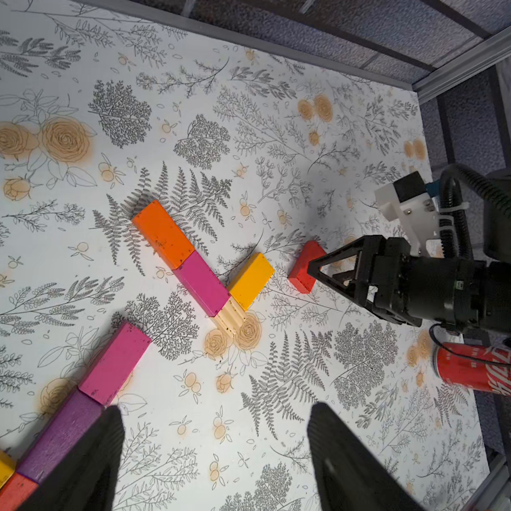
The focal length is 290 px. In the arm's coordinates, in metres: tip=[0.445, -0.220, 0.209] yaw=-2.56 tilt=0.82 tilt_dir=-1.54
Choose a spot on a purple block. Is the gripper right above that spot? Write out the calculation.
Purple block: pixel (61, 435)
Spot straight below the gripper: (113, 356)
Gap right in the image ≈ -0.035 m
Gap up in the image ≈ -0.053 m
Image right, in the arm's axes = (cos(yaw), sin(yaw)) = (cos(-2.56), sin(-2.56)) = (-0.836, -0.549)
Image up, in the arm's axes = (-sin(yaw), cos(yaw)) = (0.549, -0.836)
Move = gap right · image right + gap up · image up = -0.035 · (-0.836, -0.549) + (-0.053) · (0.549, -0.836) = (0.000, 0.064) m
New position = tip + move = (0.445, -0.220) + (0.000, 0.064) = (0.445, -0.156) m
Distance to move = √(0.000² + 0.064²) = 0.064 m
Lined up (within 0.02 m)? 0.064 ≥ 0.02, so no
